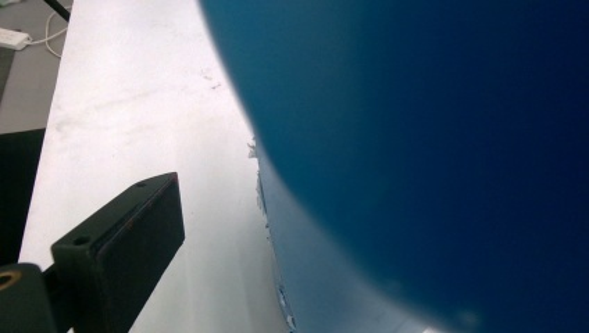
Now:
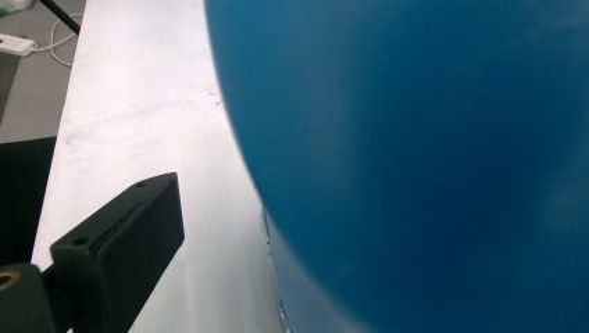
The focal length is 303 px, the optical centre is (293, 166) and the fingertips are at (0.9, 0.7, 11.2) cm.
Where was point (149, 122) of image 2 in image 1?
[143, 108]
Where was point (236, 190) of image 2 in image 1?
[234, 176]
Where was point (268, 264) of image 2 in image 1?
[267, 249]
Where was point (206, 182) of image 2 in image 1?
[202, 169]
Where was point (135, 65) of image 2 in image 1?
[128, 50]
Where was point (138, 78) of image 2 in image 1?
[130, 63]
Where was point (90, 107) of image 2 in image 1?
[81, 93]
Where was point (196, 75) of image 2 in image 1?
[191, 59]
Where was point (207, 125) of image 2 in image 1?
[203, 110]
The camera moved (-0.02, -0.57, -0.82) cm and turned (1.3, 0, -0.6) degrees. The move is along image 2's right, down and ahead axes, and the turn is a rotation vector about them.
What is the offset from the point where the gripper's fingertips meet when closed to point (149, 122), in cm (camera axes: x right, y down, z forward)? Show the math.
Match in image 1: (143, 108)
Lens distortion: small
Corrected for the turn = (143, 108) rotated by (-1.3, 0, 0.6) degrees = (144, 114)
Parallax in y = 114 - 122 = -8 px, too small to triangulate
Depth: about 23.5 cm
Right of the camera = (x - centre x) * depth / focal length = (149 - 293) * 23.5 / 303 = -11.2 cm
Down from the camera = (y - centre y) * depth / focal length = (122 - 166) * 23.5 / 303 = -3.4 cm
From the fingertips = (right, down, depth) - fingertips = (-11.2, -3.4, 23.5) - (0.9, 0.7, 11.2) = (-12.1, -4.1, 12.3) cm
Between the fingers? no
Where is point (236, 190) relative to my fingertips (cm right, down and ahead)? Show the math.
Match in image 1: (234, 176)
Lens distortion: small
Corrected for the turn = (234, 176) rotated by (-1.3, 0, 0.6) degrees = (234, 182)
Parallax in y = 182 - 190 = -8 px, too small to triangulate
Depth: about 20.0 cm
Right of the camera = (x - centre x) * depth / focal length = (236 - 293) * 20.0 / 303 = -3.8 cm
Down from the camera = (y - centre y) * depth / focal length = (190 - 166) * 20.0 / 303 = 1.6 cm
From the fingertips = (right, down, depth) - fingertips = (-3.8, 1.6, 20.0) - (0.9, 0.7, 11.2) = (-4.7, 0.9, 8.8) cm
Between the fingers? no
